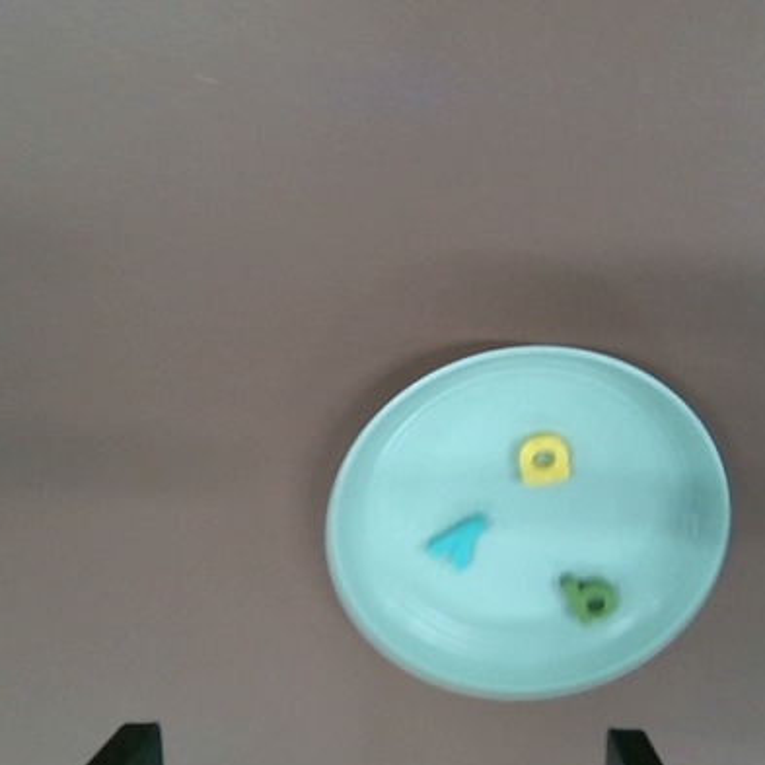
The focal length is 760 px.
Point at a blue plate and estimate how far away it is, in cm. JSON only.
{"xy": [503, 575], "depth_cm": 40.7}
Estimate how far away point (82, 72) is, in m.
0.307
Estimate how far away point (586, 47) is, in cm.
30.4
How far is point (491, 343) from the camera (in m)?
0.357
